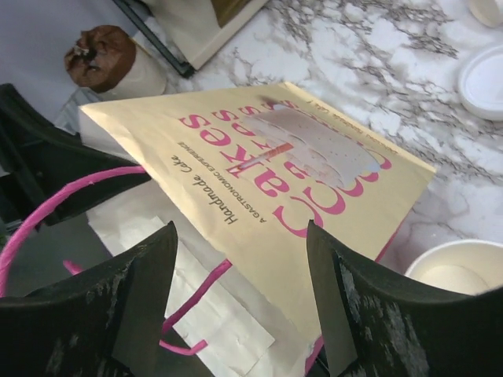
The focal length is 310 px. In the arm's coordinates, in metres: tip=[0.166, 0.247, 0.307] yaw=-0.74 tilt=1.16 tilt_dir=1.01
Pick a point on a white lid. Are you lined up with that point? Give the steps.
White lid: pixel (481, 75)
Where the gripper would land if lowered straight down: (256, 234)
Offset right in the image: about 0.194 m
Offset up in the image: about 0.204 m
Image right, in the arm's axes = (cos(yaw), sin(yaw)) = (cos(-0.74), sin(-0.74)) = (0.738, -0.674)
Image up, in the arm's axes = (-sin(yaw), cos(yaw)) = (0.674, 0.738)
Move = offset right * image right + offset up * image up = 0.194 * (0.738, -0.674) + 0.204 * (0.674, 0.738) = (0.281, 0.020) m
Target = tip + move = (0.166, 0.247) + (0.281, 0.020) = (0.447, 0.267) m
Distance to move = sqrt(0.281^2 + 0.020^2) = 0.282 m
Lined up (within 0.02 m)? 0.282 >= 0.02, so no
